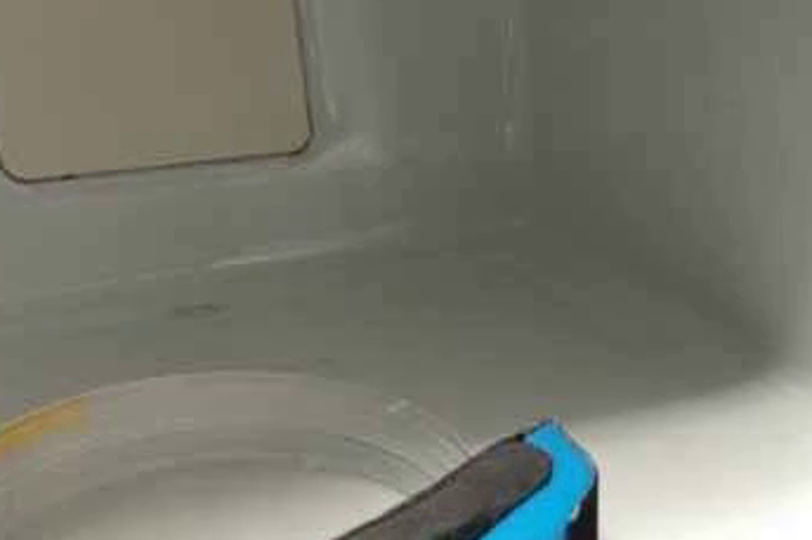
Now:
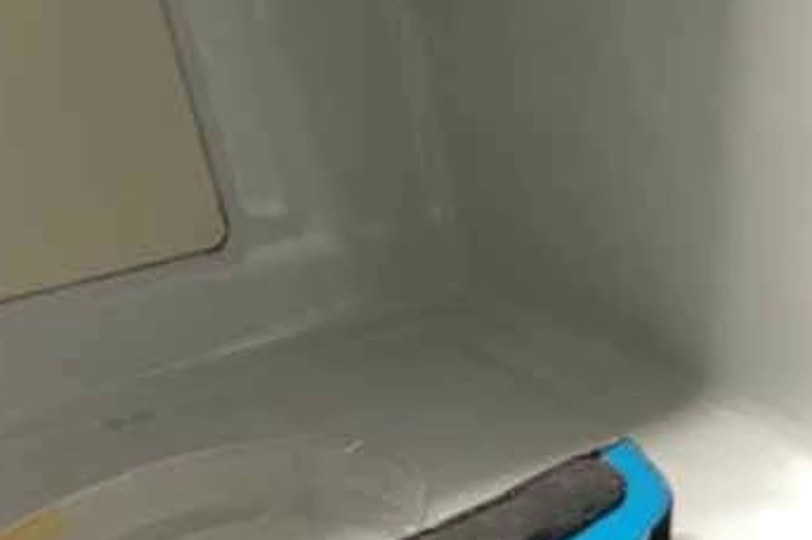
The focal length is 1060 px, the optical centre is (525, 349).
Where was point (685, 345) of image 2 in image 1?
[762, 317]
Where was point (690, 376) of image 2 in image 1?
[759, 348]
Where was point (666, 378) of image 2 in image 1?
[735, 344]
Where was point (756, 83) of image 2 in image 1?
out of view
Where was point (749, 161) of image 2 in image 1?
out of view
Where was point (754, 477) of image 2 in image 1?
out of view
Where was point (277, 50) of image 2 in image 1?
out of view
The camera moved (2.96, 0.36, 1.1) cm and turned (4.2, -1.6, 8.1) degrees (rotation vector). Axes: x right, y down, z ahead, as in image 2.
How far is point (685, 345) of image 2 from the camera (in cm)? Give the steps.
Same point in image 1: (762, 317)
Lens distortion: small
Without the rotation = (762, 317) rotated by (-4.2, 1.6, -8.1) degrees = (792, 359)
Parallax in x = 792 - 685 = 107 px
Pixels from centre = 792 - 525 = 267 px
Depth = (focal length * move right - pixels from centre * move ahead) / parallax = (1060 * 2.96 - 267 * 1.1) / 107 = (3137.6 - 293.7) / 107 = 2843.9 / 107 = 26.6 cm
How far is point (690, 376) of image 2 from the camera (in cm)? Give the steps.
Same point in image 1: (759, 348)
Lens distortion: small
Without the rotation = (759, 348) rotated by (-4.2, 1.6, -8.1) degrees = (794, 390)
Parallax in x = 794 - 690 = 104 px
Pixels from centre = 794 - 525 = 269 px
Depth = (focal length * move right - pixels from centre * move ahead) / parallax = (1060 * 2.96 - 269 * 1.1) / 104 = (3137.6 - 295.9) / 104 = 2841.7 / 104 = 27.3 cm
